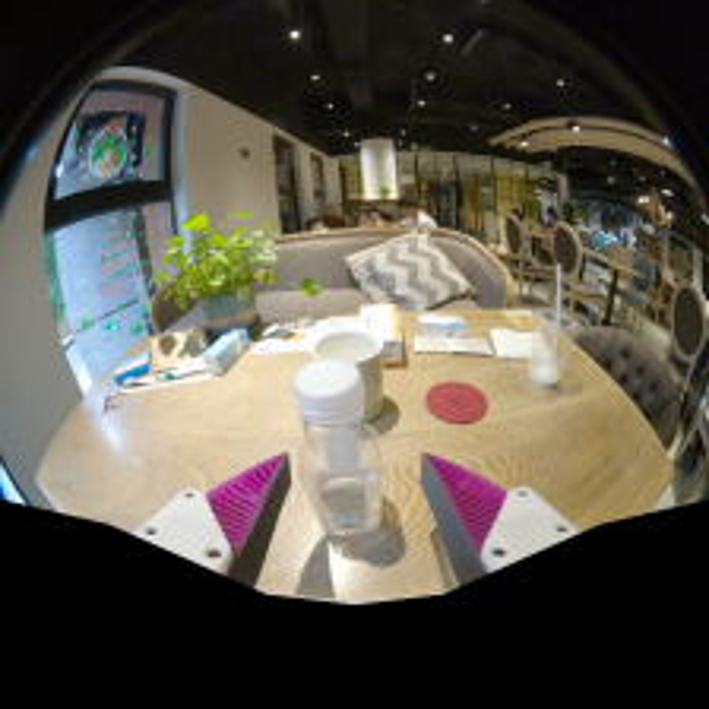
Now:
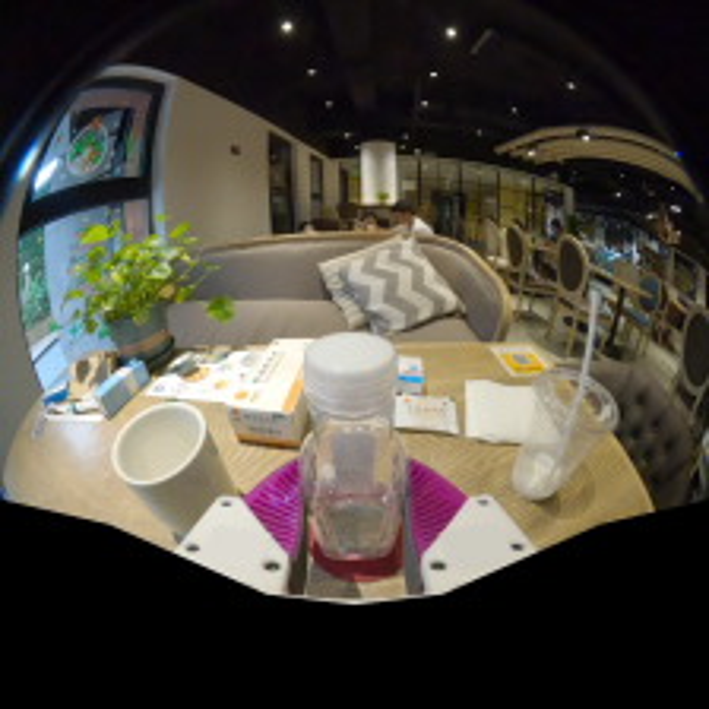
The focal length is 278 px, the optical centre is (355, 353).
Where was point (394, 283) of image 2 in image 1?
[415, 271]
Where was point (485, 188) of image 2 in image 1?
[481, 178]
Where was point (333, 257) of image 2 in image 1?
[357, 251]
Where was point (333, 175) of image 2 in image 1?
[334, 172]
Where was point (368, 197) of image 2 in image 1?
[370, 193]
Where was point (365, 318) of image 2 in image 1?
[392, 301]
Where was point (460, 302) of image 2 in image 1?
[470, 285]
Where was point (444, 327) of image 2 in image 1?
[460, 305]
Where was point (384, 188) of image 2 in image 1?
[384, 183]
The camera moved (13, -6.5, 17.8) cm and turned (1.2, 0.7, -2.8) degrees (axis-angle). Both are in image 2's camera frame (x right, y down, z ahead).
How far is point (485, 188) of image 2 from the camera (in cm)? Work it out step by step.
Same point in image 1: (481, 178)
Lens distortion: too large to triangulate
Depth by eye ≈ 473.9 cm
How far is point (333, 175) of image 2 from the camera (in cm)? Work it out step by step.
Same point in image 1: (334, 172)
Lens distortion: too large to triangulate
Depth by eye ≈ 506.9 cm
